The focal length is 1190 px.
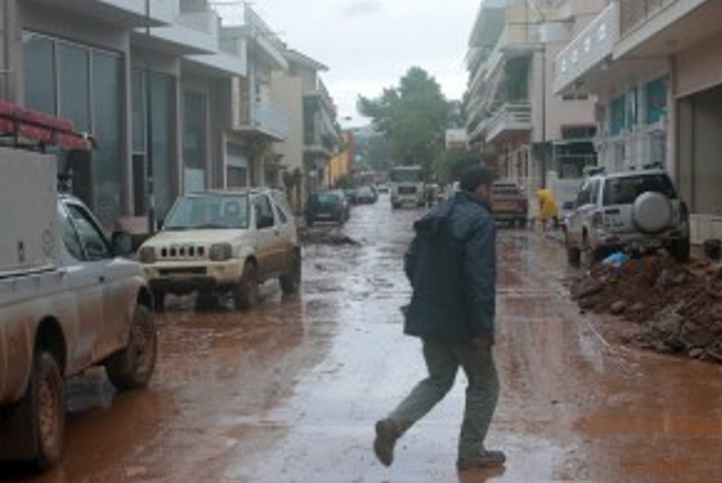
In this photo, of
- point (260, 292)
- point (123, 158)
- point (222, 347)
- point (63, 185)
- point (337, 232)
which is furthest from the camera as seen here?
point (337, 232)

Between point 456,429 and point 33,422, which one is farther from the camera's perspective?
point 456,429

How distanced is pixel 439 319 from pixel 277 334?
754 centimetres

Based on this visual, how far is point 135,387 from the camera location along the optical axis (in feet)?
34.9

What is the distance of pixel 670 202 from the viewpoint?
70.4 feet

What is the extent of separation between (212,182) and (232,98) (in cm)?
393

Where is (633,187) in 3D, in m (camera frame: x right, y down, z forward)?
(5.01, -0.97, 22.48)

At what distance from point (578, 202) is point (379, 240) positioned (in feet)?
50.9

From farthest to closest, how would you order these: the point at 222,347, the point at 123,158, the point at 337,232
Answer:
the point at 337,232 → the point at 123,158 → the point at 222,347

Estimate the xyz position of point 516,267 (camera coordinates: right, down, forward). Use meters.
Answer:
(3.36, 0.58, 26.16)

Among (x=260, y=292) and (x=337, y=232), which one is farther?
(x=337, y=232)

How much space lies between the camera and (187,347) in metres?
13.8

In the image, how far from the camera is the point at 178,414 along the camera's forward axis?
9536mm

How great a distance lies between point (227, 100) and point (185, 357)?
1103 inches

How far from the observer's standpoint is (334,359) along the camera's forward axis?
1240 centimetres

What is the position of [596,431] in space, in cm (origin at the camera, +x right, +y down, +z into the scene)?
(169, 137, 866)

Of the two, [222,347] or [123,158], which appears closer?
[222,347]

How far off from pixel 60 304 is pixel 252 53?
4287 centimetres

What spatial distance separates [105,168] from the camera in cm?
2732

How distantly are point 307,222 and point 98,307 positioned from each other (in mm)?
42686

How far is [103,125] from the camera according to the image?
1058 inches

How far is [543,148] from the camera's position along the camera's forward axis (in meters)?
58.3

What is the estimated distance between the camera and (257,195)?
62.3 ft
